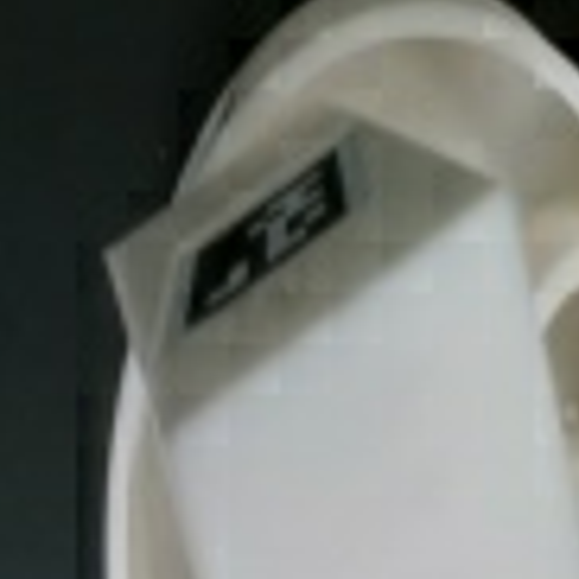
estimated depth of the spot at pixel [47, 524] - 19.8 centimeters.
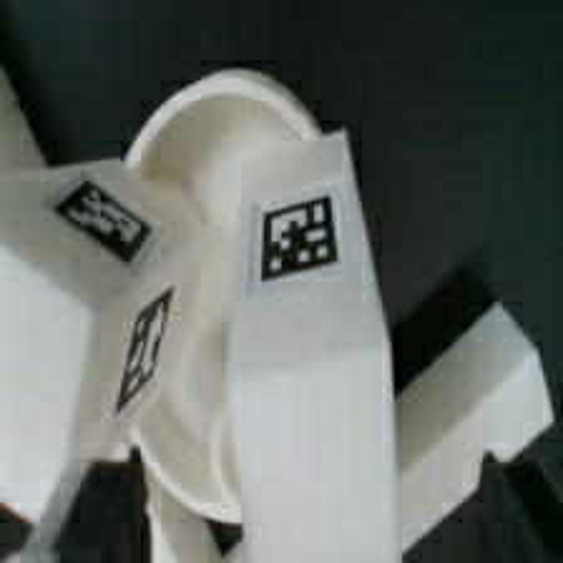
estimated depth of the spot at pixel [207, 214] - 16.1 centimeters.
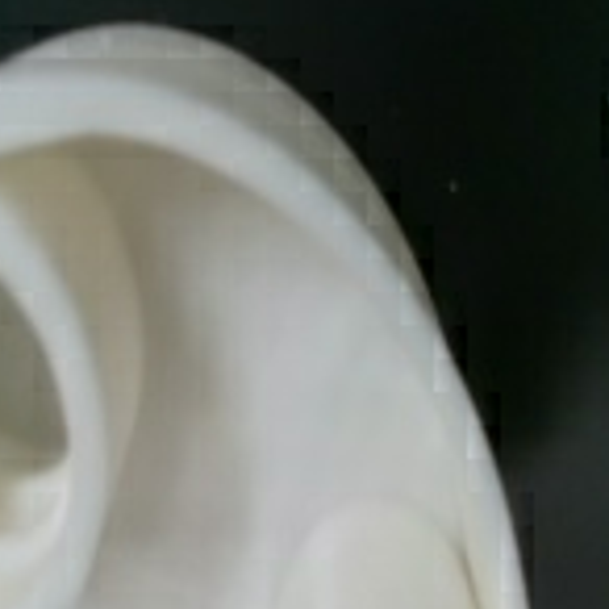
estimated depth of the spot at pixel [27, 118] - 6.5 centimeters.
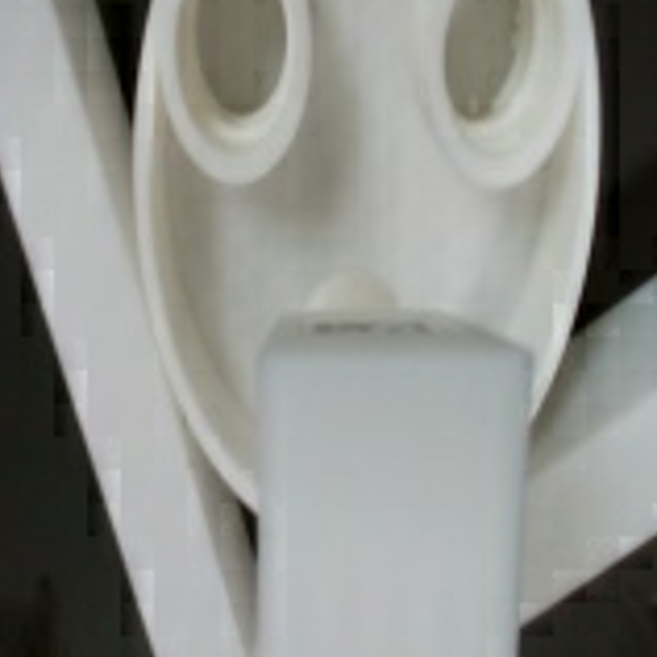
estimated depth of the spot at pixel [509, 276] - 17.2 centimeters.
